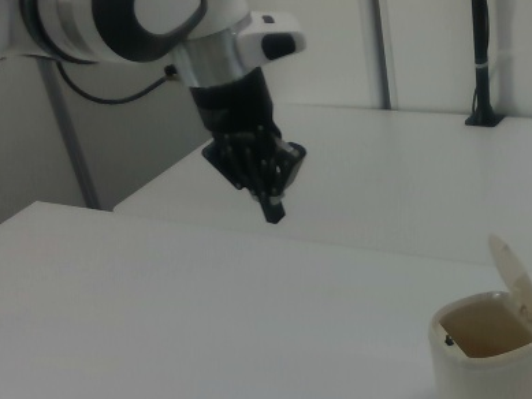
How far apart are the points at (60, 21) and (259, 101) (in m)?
0.203
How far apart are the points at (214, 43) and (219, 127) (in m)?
0.090
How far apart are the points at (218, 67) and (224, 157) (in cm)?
14.2
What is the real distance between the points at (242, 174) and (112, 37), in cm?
23.8
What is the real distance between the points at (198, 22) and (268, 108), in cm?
11.8
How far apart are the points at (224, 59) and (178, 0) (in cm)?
8.9
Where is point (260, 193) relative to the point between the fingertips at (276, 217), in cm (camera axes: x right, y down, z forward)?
-1.5, -2.5, -2.5
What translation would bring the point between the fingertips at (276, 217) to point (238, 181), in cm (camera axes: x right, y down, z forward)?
-3.9, -3.8, -2.8
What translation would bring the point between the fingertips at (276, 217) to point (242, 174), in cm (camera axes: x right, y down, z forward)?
-3.2, -4.3, -4.7
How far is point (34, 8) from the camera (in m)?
0.709
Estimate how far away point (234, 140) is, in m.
0.870
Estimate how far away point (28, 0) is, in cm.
71.2
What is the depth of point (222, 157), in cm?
90.9
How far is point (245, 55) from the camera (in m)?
0.787
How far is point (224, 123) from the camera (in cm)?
82.5
